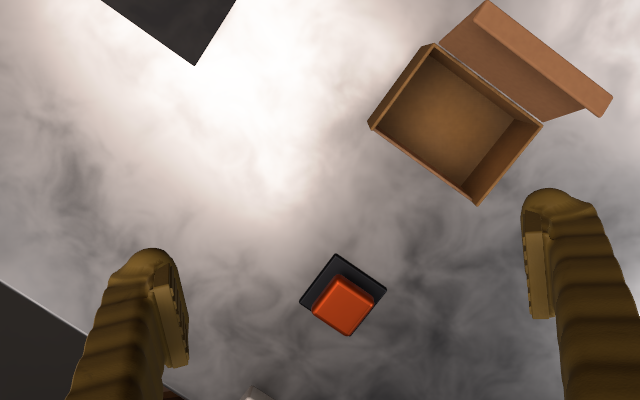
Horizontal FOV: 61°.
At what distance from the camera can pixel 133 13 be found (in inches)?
20.85

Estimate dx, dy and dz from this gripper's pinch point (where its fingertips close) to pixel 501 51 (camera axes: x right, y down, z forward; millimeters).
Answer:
(124, -139, 179)

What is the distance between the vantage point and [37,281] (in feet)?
1.989

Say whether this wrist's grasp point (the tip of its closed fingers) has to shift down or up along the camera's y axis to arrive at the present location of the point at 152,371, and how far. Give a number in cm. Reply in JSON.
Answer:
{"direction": "down", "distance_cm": 2.5}

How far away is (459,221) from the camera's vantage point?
57.0cm

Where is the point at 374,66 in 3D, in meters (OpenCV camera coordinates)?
(0.053, -0.131, 0.537)

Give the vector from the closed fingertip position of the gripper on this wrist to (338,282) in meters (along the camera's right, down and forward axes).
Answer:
(0.007, 0.056, 0.319)

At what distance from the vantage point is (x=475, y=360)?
0.606 m

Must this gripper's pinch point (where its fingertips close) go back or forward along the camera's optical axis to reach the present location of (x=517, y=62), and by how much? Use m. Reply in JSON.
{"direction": "forward", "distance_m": 0.179}

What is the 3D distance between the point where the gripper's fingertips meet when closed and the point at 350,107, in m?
0.337

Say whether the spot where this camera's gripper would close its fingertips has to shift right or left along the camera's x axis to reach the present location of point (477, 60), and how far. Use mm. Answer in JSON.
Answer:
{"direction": "right", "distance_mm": 115}

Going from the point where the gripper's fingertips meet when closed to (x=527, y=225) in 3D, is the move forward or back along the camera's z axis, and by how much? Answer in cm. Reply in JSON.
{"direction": "back", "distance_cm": 4.1}

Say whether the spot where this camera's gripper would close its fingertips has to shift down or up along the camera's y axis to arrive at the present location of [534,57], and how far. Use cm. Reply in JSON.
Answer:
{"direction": "up", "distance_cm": 12.4}

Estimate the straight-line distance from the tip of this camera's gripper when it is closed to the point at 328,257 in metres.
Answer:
0.355

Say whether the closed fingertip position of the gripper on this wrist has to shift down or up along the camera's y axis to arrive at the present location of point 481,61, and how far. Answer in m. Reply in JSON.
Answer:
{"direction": "up", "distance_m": 0.138}

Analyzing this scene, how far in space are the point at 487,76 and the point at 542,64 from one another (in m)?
0.082

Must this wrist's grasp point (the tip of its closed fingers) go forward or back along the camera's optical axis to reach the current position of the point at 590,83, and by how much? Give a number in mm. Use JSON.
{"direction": "forward", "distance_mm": 147}

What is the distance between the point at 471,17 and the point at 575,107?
0.353 ft

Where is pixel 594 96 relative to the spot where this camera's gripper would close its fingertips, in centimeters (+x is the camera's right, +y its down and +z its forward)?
(17.8, -9.9, 14.7)

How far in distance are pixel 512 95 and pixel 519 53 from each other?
90mm
